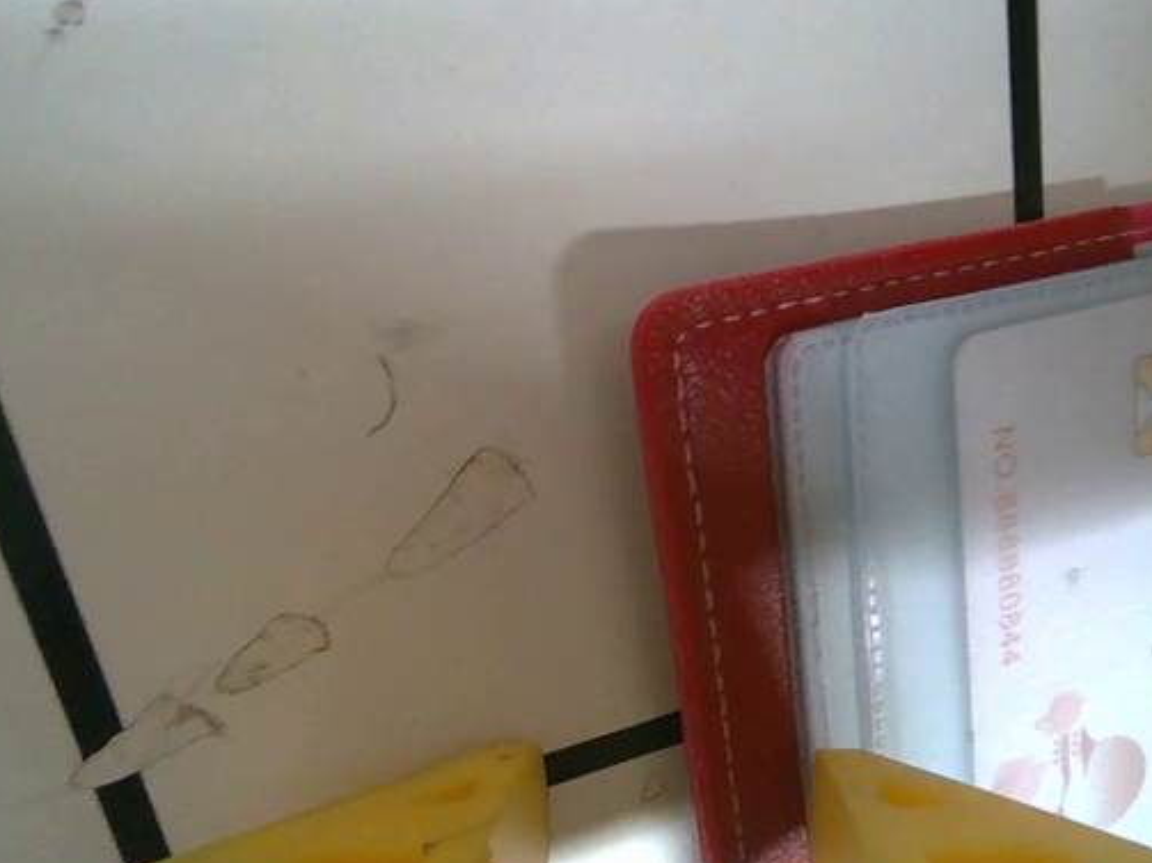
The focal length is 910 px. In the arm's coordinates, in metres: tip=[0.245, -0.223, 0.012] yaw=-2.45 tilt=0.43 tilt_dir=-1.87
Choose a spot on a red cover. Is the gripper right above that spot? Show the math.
Red cover: at (701, 339)
Where the gripper would land: (678, 790)
Gap right in the picture ≈ 0.000 m
Gap up in the picture ≈ 0.047 m
Picture right, in the arm's axes = (cos(yaw), sin(yaw)) = (cos(-2.45), sin(-2.45)) = (-0.770, -0.638)
Picture up, in the arm's axes = (-sin(yaw), cos(yaw)) = (0.638, -0.770)
Move = gap right × picture right + gap up × picture up = 0.000 × (-0.770, -0.638) + 0.047 × (0.638, -0.770) = (0.030, -0.036) m
Target = tip + move = (0.245, -0.223) + (0.030, -0.036) = (0.275, -0.259) m
Distance to move = √(0.030² + (-0.036)²) = 0.047 m
Lined up (within 0.02 m)? 0.047 ≥ 0.02, so no
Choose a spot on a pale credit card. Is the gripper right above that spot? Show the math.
Pale credit card: at (1150, 438)
Where the gripper would land: (678, 790)
Gap right in the picture ≈ 0.053 m
Gap up in the picture ≈ 0.034 m
Picture right, in the arm's axes = (cos(yaw), sin(yaw)) = (cos(-2.45), sin(-2.45)) = (-0.770, -0.638)
Picture up, in the arm's axes = (-sin(yaw), cos(yaw)) = (0.638, -0.770)
Move = gap right × picture right + gap up × picture up = 0.053 × (-0.770, -0.638) + 0.034 × (0.638, -0.770) = (-0.019, -0.060) m
Target = tip + move = (0.245, -0.223) + (-0.019, -0.060) = (0.226, -0.283) m
Distance to move = √((-0.019)² + (-0.060)²) = 0.063 m
Lined up (within 0.02 m)? 0.063 ≥ 0.02, so no
